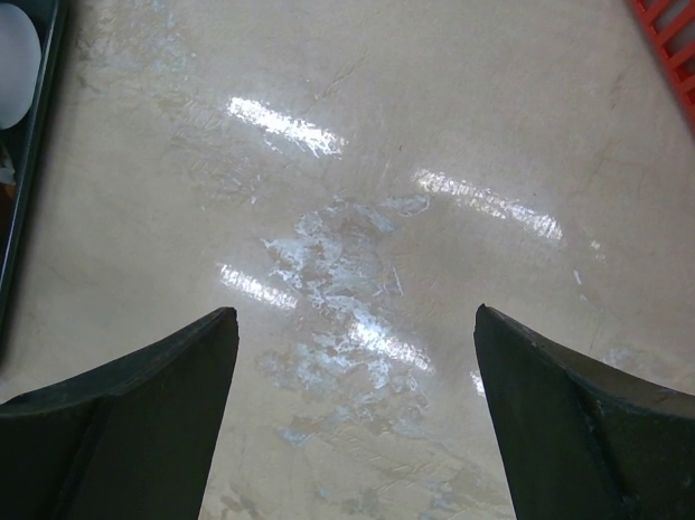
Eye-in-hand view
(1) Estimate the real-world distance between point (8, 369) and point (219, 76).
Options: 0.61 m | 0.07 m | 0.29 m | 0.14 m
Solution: 0.29 m
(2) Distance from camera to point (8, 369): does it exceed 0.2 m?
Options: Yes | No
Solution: Yes
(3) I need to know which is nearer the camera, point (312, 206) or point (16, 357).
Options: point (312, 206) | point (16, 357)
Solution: point (312, 206)
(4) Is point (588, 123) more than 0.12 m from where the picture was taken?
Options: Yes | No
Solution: Yes
